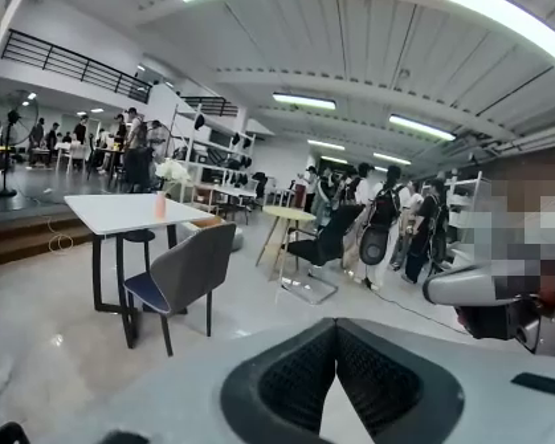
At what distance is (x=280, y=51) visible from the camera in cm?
241.1

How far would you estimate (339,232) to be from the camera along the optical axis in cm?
181.4

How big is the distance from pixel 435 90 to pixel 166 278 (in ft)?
11.717

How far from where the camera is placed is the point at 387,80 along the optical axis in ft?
7.409

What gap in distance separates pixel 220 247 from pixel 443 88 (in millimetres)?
3273

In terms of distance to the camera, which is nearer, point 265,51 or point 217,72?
point 265,51

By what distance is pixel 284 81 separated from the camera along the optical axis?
3073 millimetres

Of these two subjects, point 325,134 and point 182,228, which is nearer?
point 182,228

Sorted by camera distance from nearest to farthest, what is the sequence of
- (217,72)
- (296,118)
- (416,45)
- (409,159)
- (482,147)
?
(416,45)
(482,147)
(217,72)
(409,159)
(296,118)

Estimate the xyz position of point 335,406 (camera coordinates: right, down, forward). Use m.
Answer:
(0.244, 0.985, 0.812)

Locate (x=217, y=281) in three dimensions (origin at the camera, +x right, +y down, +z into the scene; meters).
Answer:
(-0.328, 0.318, 1.085)

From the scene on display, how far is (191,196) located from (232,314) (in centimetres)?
267.1

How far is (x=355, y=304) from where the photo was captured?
1.806m

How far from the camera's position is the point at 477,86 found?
1400 millimetres

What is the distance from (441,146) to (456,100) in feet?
6.339

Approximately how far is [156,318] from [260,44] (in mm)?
3371

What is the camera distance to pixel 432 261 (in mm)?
2208

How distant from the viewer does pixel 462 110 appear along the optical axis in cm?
203.0

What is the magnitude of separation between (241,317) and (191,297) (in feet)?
2.326

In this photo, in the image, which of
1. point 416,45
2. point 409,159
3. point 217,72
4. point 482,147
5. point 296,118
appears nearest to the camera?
point 416,45

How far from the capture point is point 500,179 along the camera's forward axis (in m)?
2.066

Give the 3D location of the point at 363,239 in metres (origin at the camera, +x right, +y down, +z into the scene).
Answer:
(0.891, 0.186, 1.952)

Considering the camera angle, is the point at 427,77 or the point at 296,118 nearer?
the point at 427,77
